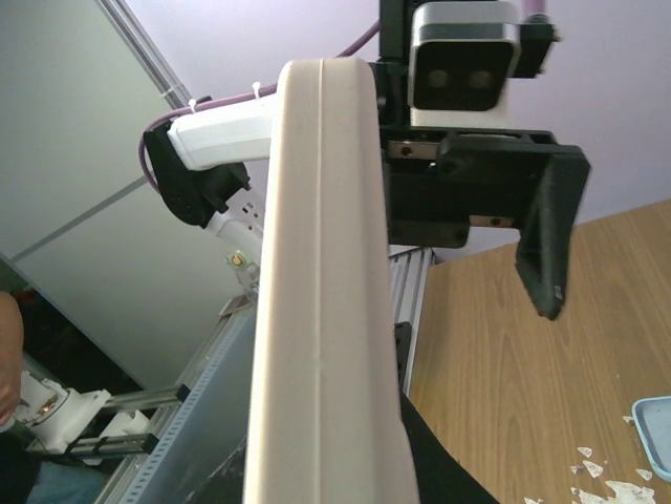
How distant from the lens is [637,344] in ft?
1.446

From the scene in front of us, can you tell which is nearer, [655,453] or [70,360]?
[655,453]

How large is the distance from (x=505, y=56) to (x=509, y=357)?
436 millimetres

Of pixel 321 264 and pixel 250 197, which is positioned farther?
pixel 250 197

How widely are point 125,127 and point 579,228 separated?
87.2cm

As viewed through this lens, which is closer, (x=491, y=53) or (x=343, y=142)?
(x=343, y=142)

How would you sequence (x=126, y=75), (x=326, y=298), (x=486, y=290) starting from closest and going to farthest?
1. (x=326, y=298)
2. (x=486, y=290)
3. (x=126, y=75)

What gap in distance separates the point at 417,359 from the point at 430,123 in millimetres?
437

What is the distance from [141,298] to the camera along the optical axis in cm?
117.1

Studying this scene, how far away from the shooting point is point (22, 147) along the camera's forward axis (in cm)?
93.2

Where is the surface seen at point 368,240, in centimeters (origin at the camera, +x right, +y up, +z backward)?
(0.5, 0.2, -6.7)

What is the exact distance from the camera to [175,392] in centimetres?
82.2

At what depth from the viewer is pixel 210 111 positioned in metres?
0.404

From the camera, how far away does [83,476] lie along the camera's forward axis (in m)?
0.822

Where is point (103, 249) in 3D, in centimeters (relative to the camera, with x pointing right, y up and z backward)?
(-62.5, 1.1, -108.8)

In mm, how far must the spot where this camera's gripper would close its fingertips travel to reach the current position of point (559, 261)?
128

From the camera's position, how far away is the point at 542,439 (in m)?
0.414

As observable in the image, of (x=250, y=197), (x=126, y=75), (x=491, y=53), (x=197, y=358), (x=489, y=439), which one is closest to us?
(x=491, y=53)

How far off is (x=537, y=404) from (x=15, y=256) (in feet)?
4.568

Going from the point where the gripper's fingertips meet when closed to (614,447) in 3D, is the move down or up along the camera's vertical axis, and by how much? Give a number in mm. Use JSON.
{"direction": "down", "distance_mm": 146}

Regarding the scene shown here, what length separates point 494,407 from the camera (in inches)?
18.53

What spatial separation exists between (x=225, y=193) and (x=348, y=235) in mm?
449

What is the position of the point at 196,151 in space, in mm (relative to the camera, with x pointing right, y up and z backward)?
(-146, 106, -426)

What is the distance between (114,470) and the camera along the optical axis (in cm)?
76.5

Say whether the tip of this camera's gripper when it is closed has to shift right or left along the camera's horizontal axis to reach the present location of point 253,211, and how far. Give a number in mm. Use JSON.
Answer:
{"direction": "left", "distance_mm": 103}

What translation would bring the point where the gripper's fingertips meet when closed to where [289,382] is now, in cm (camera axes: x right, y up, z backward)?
(-0.7, 1.5, 4.0)

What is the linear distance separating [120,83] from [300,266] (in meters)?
0.893
